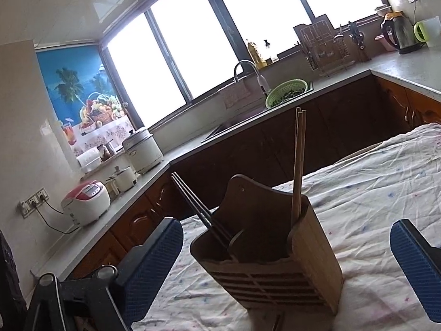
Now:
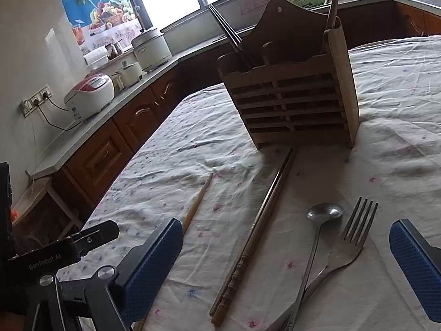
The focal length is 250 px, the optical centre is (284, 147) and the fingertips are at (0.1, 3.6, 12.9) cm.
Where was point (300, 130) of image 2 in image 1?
[283, 304]
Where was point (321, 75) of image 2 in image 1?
[292, 274]
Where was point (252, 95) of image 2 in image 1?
[230, 278]
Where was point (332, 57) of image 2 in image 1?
[299, 260]
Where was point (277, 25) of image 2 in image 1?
[243, 203]
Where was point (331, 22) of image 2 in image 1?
[296, 210]
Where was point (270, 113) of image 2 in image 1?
[251, 291]
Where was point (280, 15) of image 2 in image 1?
[244, 193]
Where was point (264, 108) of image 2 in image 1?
[244, 288]
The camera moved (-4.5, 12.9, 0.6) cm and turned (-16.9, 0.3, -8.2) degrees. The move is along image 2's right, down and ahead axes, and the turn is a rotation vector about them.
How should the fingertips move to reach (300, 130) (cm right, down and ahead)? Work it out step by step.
Same point in image 1: (283, 304)
Lens distortion: too large to triangulate
Depth ≈ 30.9 cm
Right of the camera = (x - centre x) * depth / focal length = (300 - 284) * 30.9 / 250 = 2.0 cm
Down from the camera = (y - centre y) * depth / focal length = (130 - 147) * 30.9 / 250 = -2.1 cm
From the fingertips = (right, down, depth) - fingertips = (2.0, -2.1, 30.9) - (0.1, 3.6, 12.9) = (1.9, -5.7, 18.0) cm
Is that point where the fingertips would close? no
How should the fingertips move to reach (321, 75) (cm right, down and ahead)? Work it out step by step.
Same point in image 1: (292, 274)
Lens distortion: too large to triangulate
Depth ≈ 24.8 cm
Right of the camera ≈ 3.8 cm
Down from the camera ≈ -7.4 cm
From the fingertips = (right, down, depth) - fingertips = (3.8, -7.4, 24.8) - (0.1, 3.6, 12.9) = (3.7, -11.0, 11.9) cm
Is that point where the fingertips would close? no
